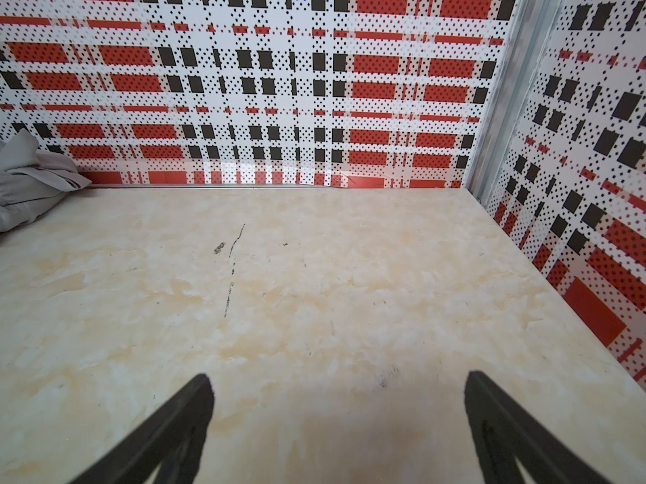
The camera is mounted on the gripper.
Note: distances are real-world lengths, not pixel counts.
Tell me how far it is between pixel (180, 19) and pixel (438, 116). 39.3 centimeters
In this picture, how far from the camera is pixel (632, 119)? 24.1 centimeters
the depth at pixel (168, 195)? 43.3 centimeters
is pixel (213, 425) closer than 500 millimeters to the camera yes
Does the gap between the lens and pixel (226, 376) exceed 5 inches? yes
